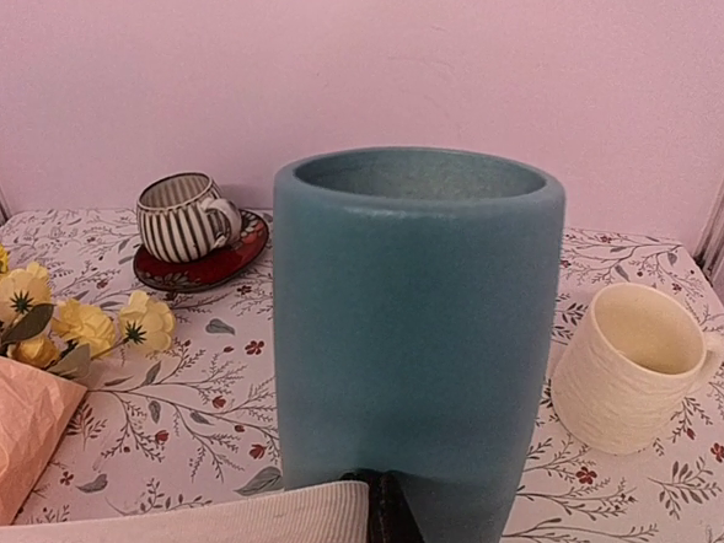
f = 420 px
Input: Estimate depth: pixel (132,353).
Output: 339 millimetres
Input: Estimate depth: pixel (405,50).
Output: 388 millimetres
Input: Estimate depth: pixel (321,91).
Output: 428 millimetres
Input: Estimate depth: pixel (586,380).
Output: 239 millimetres
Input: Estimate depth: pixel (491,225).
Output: 73 millimetres
